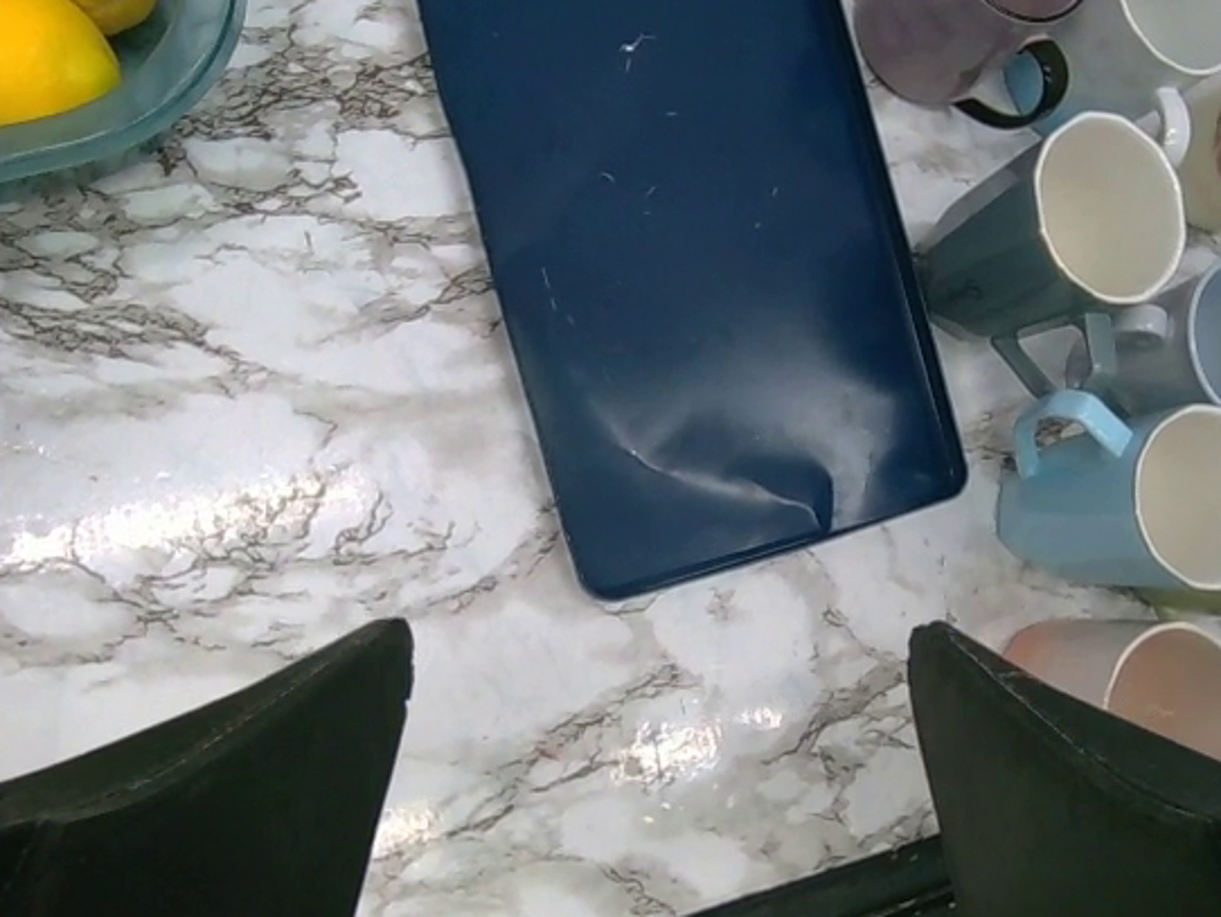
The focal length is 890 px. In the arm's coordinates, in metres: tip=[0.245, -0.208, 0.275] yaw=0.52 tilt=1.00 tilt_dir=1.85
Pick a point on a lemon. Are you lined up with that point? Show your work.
Lemon: pixel (25, 50)
Where the gripper would land if it went straight down: (484, 621)
Gap right in the picture ≈ -0.161 m
Gap up in the picture ≈ 0.192 m
Picture right, in the arm's axes = (cos(yaw), sin(yaw)) = (cos(0.52), sin(0.52)) = (0.868, 0.497)
Picture up, in the arm's axes = (-sin(yaw), cos(yaw)) = (-0.497, 0.868)
Move = gap right × picture right + gap up × picture up = -0.161 × (0.868, 0.497) + 0.192 × (-0.497, 0.868) = (-0.235, 0.087) m
Target = tip + move = (0.245, -0.208) + (-0.235, 0.087) = (0.010, -0.121) m
Length of the move = √((-0.235)² + 0.087²) = 0.251 m
Lined up (within 0.02 m)? 0.251 ≥ 0.02, so no
